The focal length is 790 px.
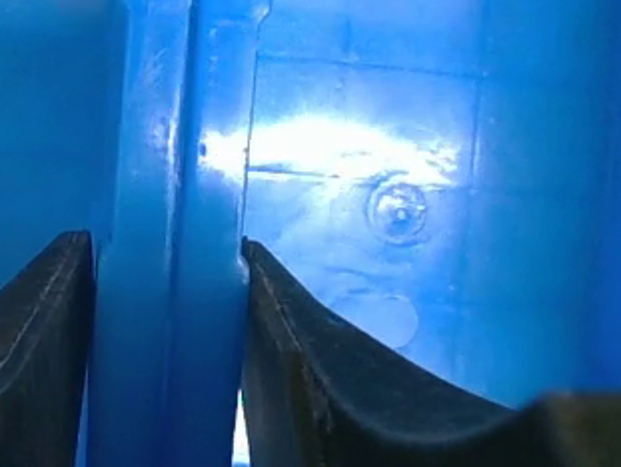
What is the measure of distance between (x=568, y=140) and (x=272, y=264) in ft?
0.457

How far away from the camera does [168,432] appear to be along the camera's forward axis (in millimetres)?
125

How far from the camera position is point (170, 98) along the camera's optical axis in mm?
119

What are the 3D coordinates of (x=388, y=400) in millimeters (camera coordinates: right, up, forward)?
(7, -16, 78)

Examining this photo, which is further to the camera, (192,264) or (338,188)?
(338,188)

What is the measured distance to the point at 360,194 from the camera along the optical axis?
22.5 centimetres

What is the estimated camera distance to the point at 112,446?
0.123m

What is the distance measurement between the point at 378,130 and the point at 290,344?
0.137 m

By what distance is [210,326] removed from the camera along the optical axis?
12.5cm

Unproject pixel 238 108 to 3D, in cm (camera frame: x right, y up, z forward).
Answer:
(-1.1, 2.0, 12.2)

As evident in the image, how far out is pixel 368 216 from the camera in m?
0.226

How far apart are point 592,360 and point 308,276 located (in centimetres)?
8.8

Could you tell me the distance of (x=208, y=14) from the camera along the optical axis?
11.9cm

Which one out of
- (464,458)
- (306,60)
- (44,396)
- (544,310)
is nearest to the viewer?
(464,458)

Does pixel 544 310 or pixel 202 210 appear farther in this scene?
pixel 544 310

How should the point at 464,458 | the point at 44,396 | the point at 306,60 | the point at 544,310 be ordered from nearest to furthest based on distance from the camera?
the point at 464,458 < the point at 44,396 < the point at 306,60 < the point at 544,310

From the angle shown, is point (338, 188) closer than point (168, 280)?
No

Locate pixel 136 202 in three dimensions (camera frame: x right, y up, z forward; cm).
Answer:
(-2.7, 0.5, 12.0)

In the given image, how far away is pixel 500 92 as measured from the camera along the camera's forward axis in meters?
0.232

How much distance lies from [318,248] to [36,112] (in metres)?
0.086

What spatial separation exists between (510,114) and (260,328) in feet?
0.477

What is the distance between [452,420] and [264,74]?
0.155m

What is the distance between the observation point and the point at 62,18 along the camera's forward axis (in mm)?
200
